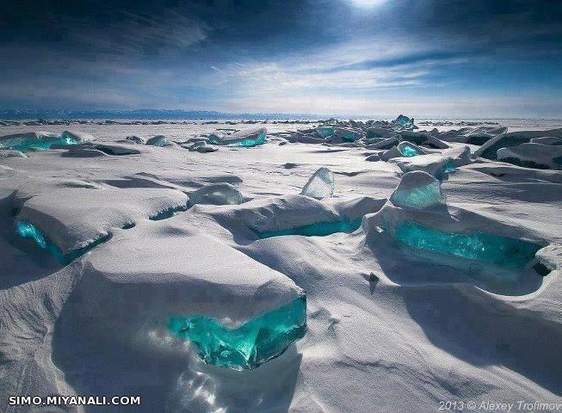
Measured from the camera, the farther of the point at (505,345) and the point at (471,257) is the point at (471,257).
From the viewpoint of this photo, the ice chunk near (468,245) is 9 feet away.
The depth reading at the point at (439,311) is 7 feet.
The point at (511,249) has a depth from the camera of 9 feet.
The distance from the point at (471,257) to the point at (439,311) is 3 feet.
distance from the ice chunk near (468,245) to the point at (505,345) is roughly 3 feet
